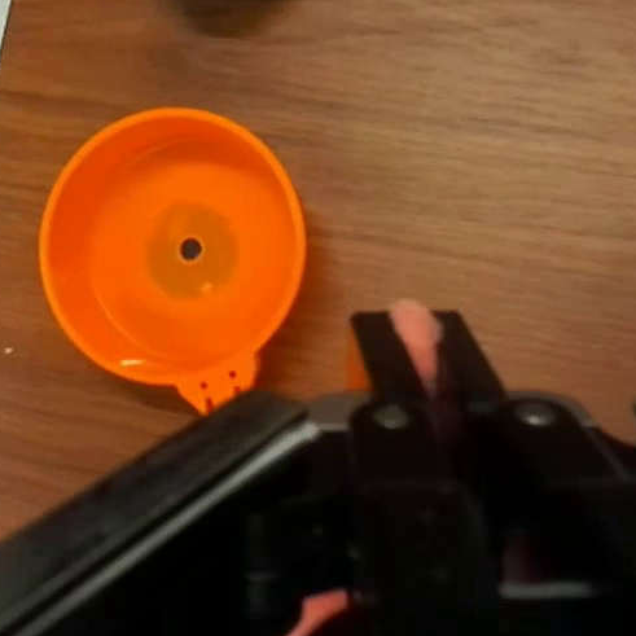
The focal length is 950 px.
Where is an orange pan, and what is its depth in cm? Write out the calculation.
Position in the image: (172, 246)
Edge pixels: (111, 370), (233, 123)
Size in the image = sqrt((233 - 111)^2 + (370 - 123)^2) = 275 px
Actual size ≈ 8.9 cm
Depth = focal length * actual size / size in the image = 950 * 8.9 / 275 = 30.7 cm
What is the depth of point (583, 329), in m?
0.291
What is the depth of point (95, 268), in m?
0.325
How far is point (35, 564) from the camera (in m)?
0.098
